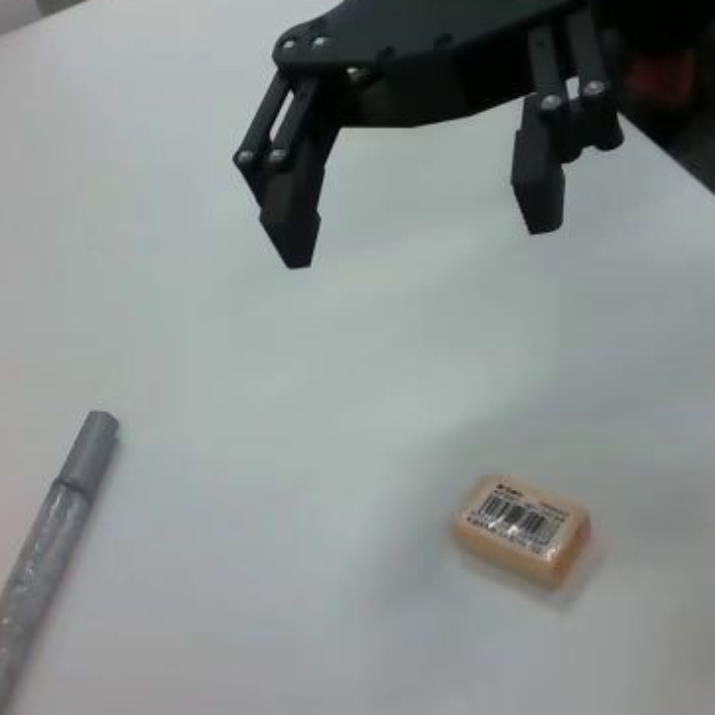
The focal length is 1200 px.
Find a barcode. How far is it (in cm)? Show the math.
Position in the image: (509, 519)
Edges: (482, 506), (553, 536)
Apparent size = √((553 − 482)² + (536 − 506)²) = 77 px
True size ≈ 2.1 cm
Distance = focal length × true size ÷ apparent size = 1200 × 2.1 ÷ 77 = 32.7 cm
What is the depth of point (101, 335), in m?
0.458
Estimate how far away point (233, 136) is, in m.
0.532
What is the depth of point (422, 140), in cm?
49.2
